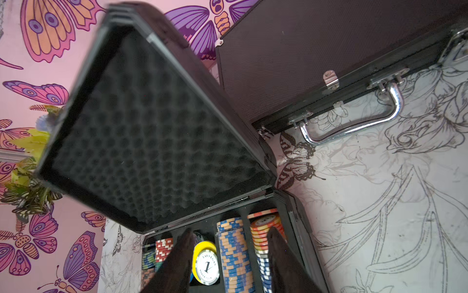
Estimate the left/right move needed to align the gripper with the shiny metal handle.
169 mm right
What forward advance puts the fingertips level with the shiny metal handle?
117 mm
